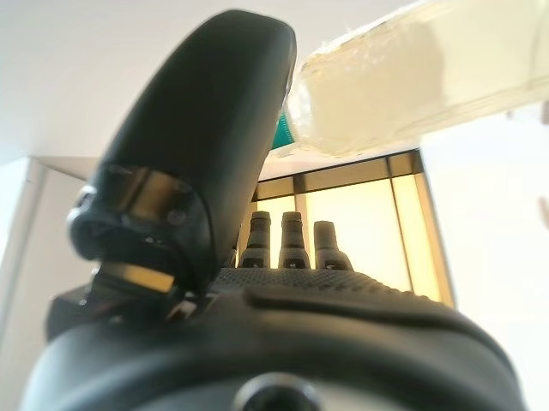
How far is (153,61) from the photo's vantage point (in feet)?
1.082

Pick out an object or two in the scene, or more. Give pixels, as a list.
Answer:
- bottle [411,77]
